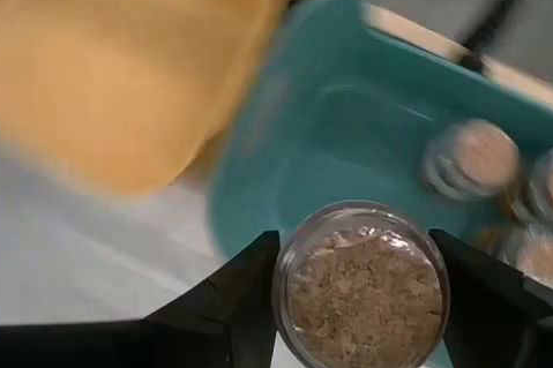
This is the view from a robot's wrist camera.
how wide is the small jar at (470, 157), more than 80 millimeters?
nope
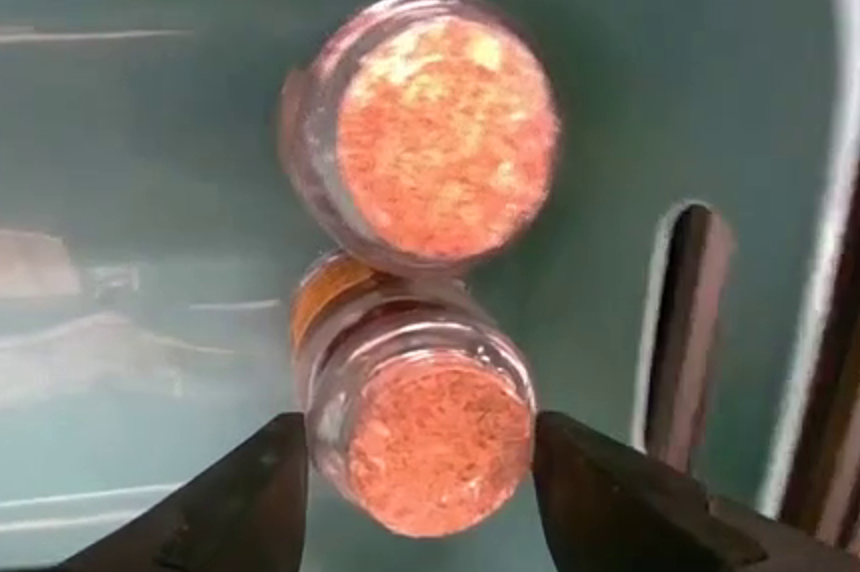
how wide is the cork-topped jar at (419, 117), more than 80 millimeters?
nope
